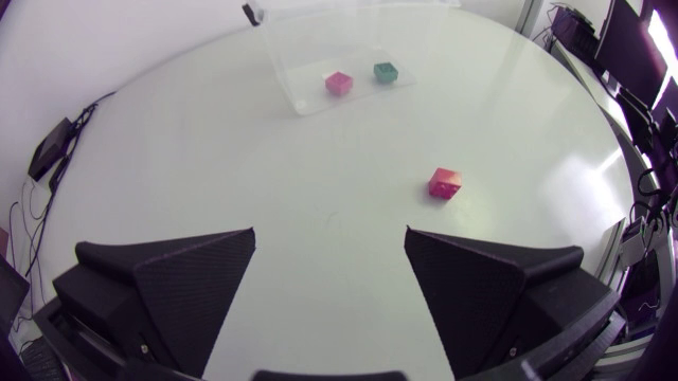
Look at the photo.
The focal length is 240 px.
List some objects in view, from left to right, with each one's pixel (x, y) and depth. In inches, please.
- clear plastic box: [307, 41]; 10.0 in
- pink cube: [339, 84]; 13.9 in
- green cube: [385, 72]; 14.2 in
- pink cube: [444, 183]; 10.0 in

